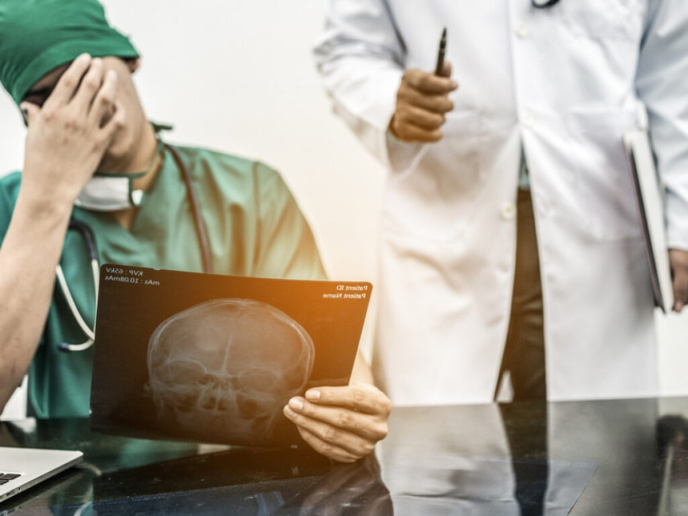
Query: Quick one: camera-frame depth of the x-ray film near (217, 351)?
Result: The camera is 1134 millimetres from the x-ray film near (217, 351).
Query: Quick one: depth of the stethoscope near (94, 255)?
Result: The camera is 1467 millimetres from the stethoscope near (94, 255).
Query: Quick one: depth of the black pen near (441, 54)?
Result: The camera is 1439 millimetres from the black pen near (441, 54).
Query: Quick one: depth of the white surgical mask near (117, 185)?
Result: The camera is 1507 millimetres from the white surgical mask near (117, 185).
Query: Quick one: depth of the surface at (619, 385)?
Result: The camera is 1618 millimetres from the surface at (619, 385).
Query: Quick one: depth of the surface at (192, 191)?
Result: The camera is 1574 millimetres from the surface at (192, 191).
